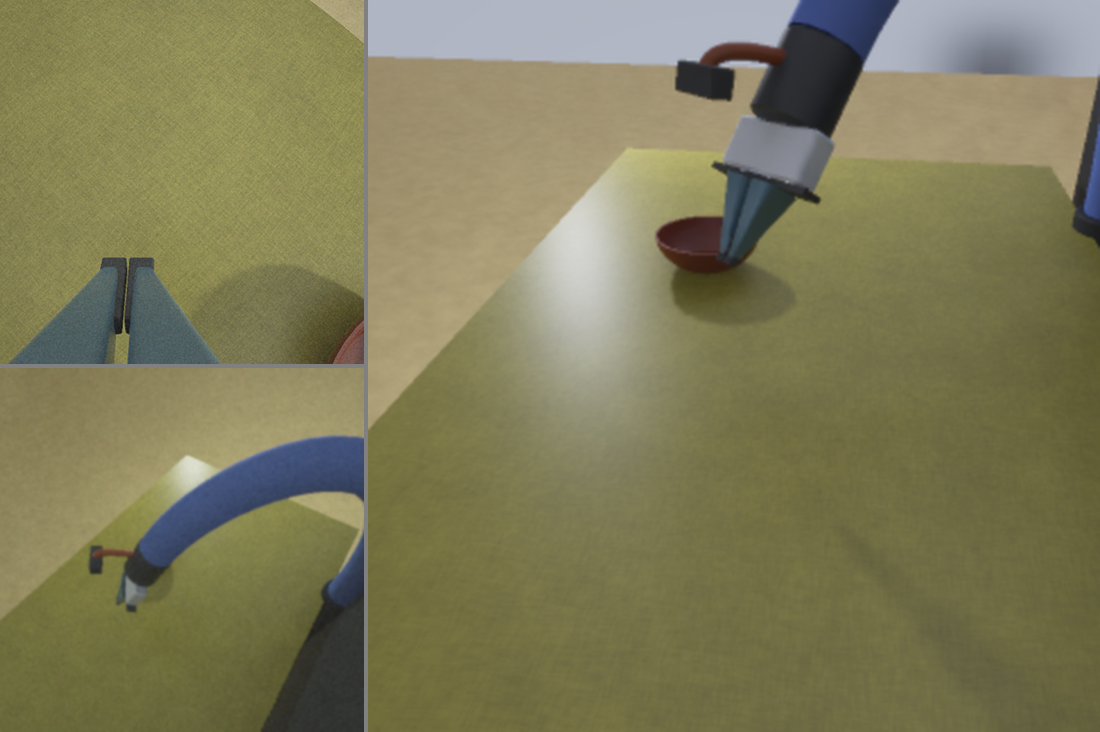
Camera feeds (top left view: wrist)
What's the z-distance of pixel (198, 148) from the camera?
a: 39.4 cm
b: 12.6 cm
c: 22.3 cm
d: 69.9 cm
c
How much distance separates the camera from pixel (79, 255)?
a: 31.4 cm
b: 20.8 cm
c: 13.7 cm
b
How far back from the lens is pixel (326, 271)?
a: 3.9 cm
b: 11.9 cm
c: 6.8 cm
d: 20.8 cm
d
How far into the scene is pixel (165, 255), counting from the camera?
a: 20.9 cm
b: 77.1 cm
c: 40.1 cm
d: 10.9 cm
a
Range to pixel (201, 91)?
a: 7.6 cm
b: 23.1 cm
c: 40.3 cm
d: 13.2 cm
b
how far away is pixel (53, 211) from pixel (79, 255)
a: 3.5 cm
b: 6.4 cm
a
